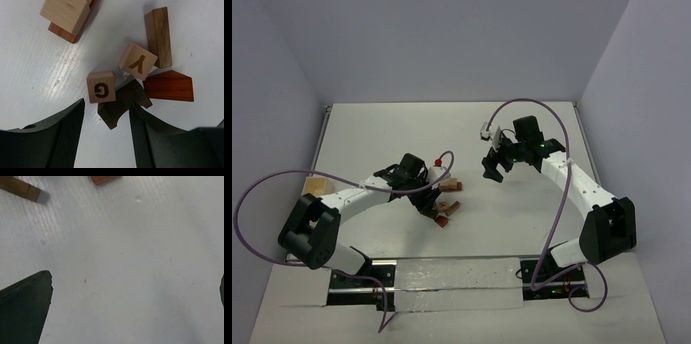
What distance is the spot at pixel (153, 263) from the camera at?
=> Maybe 30.1 centimeters.
The spot at pixel (133, 217) is how far from the camera?
=> Around 30.1 centimeters.
Kindly provide the distance between the spot at pixel (101, 197) and the spot at pixel (98, 286).
=> My estimate is 9.1 centimeters.
Need depth of the spot at pixel (59, 229) from the camera.
=> Roughly 31.0 centimeters from the viewpoint.
